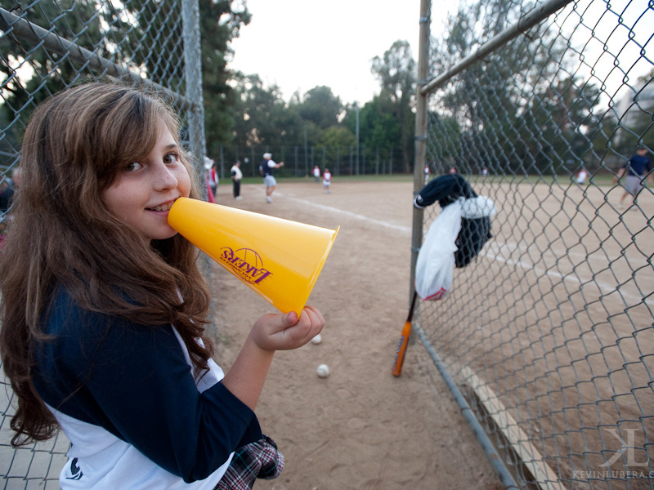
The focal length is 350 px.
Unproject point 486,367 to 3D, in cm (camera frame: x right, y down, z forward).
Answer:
(123, 95, 274)

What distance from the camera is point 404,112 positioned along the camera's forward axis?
44356 millimetres

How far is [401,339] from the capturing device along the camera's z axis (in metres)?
2.95

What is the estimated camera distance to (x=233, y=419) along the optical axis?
2.96 feet

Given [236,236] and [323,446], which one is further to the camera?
[323,446]

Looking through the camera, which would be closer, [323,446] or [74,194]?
[74,194]

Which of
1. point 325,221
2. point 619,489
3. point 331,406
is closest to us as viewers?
point 619,489

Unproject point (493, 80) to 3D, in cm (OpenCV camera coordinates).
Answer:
(117, -116, 250)

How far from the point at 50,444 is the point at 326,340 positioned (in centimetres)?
227

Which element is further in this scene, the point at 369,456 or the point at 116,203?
the point at 369,456

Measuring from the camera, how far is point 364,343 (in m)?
3.50

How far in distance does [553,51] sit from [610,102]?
2.20ft

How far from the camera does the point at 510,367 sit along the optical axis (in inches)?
117

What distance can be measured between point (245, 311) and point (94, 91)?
11.5 feet

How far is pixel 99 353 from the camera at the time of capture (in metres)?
0.77

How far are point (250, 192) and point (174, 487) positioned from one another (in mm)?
18347

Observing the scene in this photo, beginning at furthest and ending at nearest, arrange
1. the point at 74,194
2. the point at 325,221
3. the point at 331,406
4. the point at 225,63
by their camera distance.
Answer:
the point at 225,63 > the point at 325,221 > the point at 331,406 > the point at 74,194

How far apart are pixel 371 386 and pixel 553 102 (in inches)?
91.2

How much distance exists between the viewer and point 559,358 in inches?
119

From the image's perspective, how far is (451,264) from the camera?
2.56 m

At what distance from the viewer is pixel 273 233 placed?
100 cm

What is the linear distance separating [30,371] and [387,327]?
130 inches

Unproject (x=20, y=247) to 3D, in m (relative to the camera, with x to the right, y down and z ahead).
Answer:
(-0.81, 0.01, 0.90)
